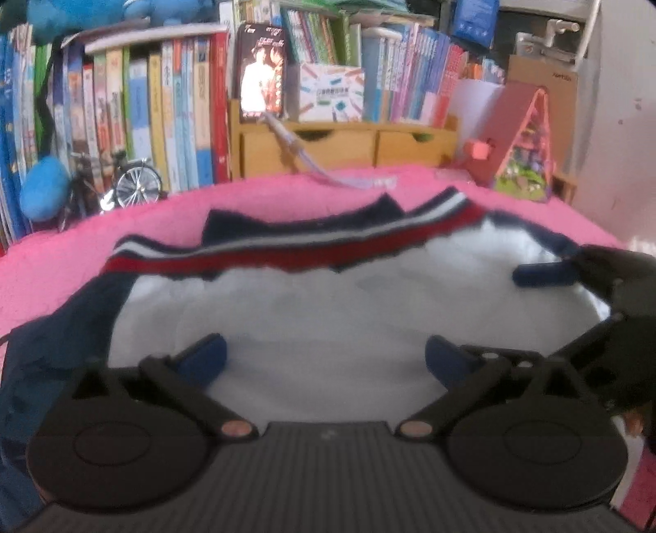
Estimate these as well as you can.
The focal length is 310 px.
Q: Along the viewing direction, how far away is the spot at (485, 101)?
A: 53.6 cm
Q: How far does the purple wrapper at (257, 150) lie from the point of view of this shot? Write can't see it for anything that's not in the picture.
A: can't see it
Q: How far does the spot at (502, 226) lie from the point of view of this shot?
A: 25.5 cm
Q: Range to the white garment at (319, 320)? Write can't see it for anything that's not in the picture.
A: 16.3 cm
